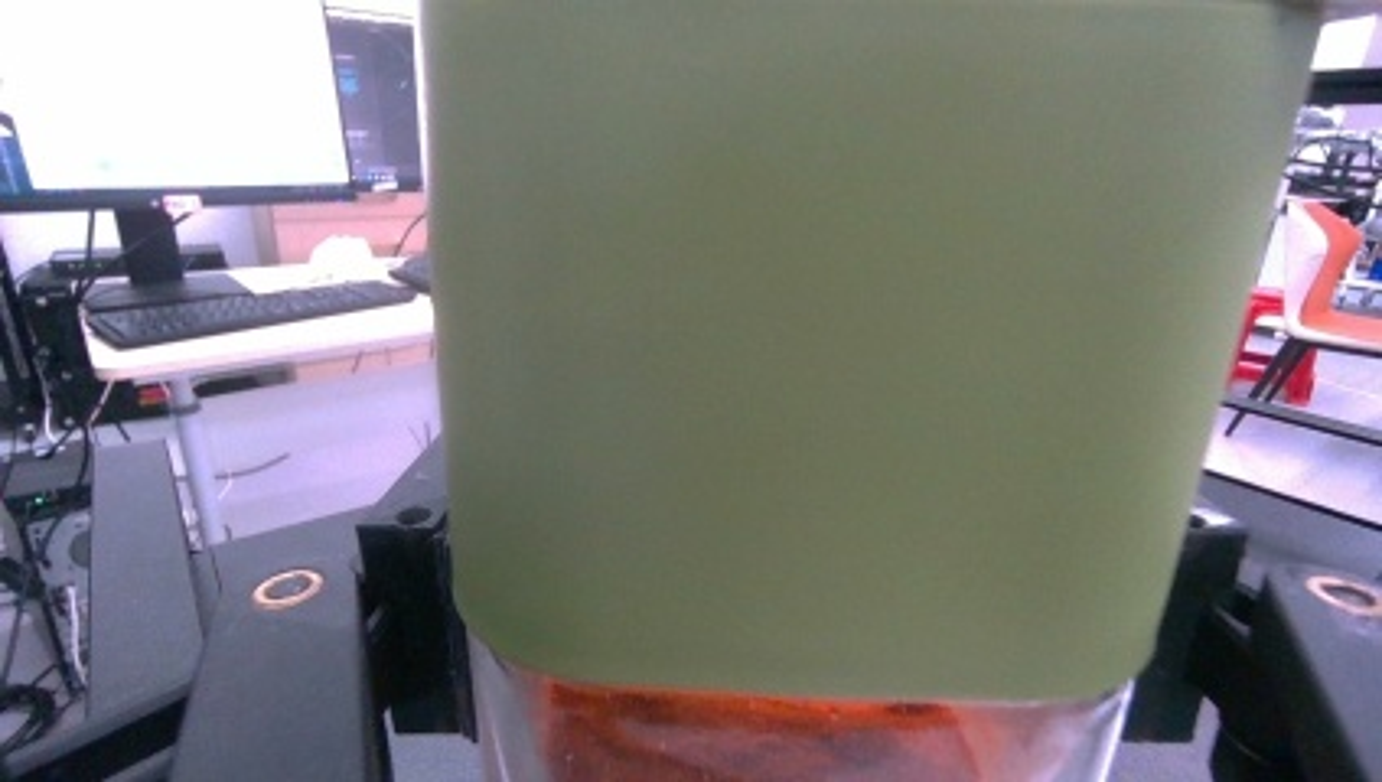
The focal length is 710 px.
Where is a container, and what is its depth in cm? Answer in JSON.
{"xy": [849, 327], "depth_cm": 5.4}
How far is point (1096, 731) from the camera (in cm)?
6.8
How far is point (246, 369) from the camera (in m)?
0.97
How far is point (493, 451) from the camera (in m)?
0.06
